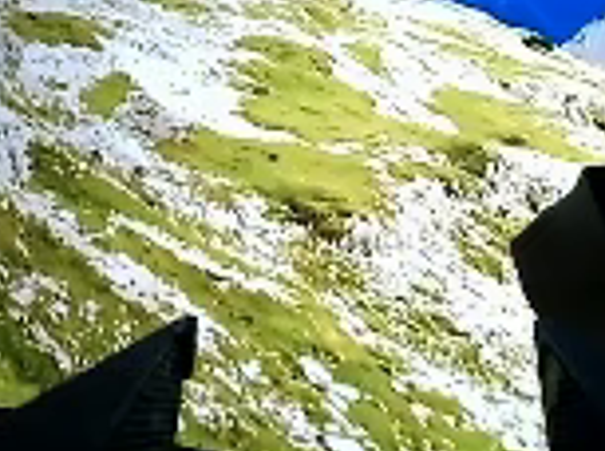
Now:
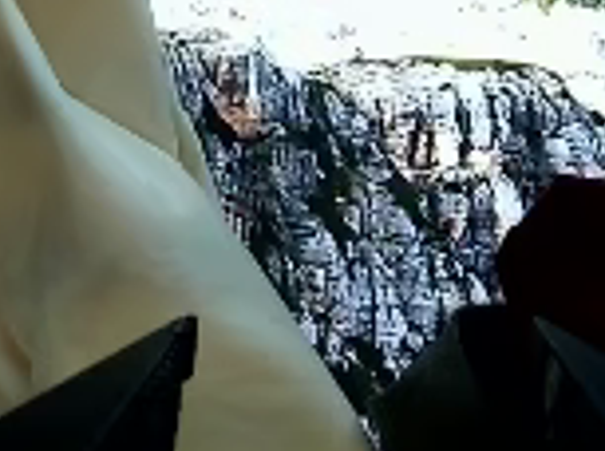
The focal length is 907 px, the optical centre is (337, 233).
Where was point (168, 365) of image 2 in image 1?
on the gripper
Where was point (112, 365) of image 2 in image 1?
on the gripper
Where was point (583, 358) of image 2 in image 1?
on the gripper
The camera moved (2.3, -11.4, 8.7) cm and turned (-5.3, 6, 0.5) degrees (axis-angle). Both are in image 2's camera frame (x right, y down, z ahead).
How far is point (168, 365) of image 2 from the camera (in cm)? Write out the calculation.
Same point in image 1: it moves with the camera, so can't triangulate
Depth by eye ≈ 14.9 cm
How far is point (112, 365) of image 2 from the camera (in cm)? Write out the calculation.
Same point in image 1: it moves with the camera, so can't triangulate
Depth by eye ≈ 14.1 cm
